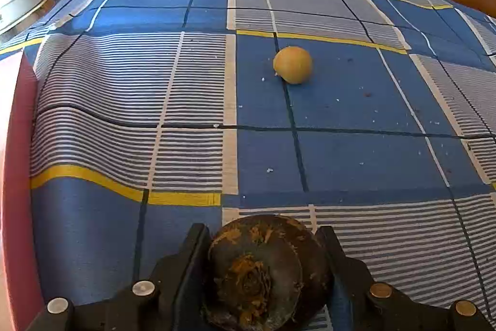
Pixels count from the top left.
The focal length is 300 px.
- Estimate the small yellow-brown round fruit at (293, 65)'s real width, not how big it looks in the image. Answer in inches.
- 1 in
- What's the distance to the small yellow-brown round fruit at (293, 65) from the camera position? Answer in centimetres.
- 19 cm
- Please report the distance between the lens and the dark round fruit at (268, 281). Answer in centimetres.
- 9 cm
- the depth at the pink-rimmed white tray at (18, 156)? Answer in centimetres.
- 11 cm
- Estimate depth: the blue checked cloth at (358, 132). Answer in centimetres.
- 18 cm
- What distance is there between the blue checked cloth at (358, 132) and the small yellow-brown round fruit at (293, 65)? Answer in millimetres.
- 60 mm
